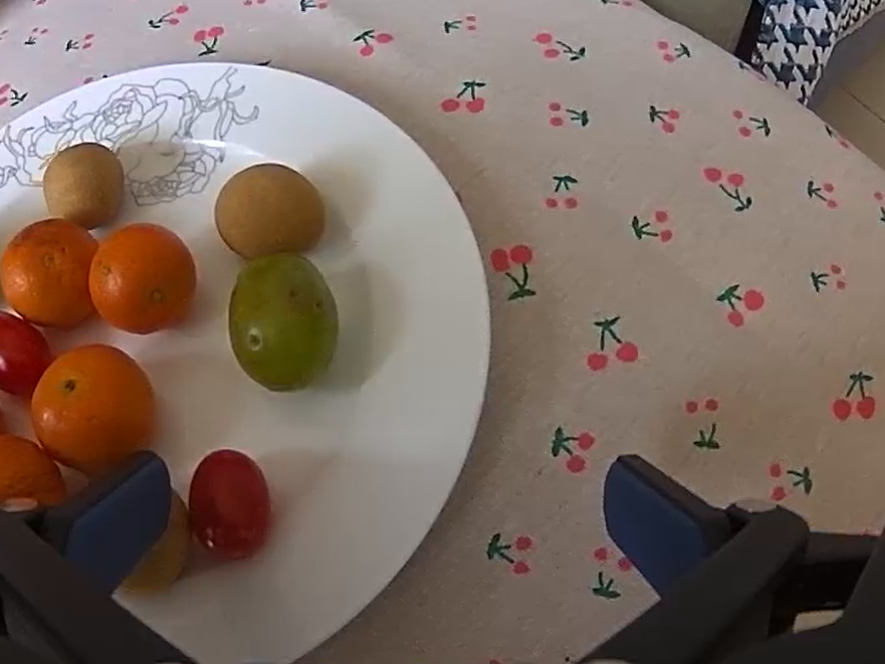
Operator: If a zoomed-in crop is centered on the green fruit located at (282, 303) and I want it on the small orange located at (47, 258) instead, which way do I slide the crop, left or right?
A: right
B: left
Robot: B
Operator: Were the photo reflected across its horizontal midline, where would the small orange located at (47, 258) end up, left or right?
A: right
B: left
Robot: B
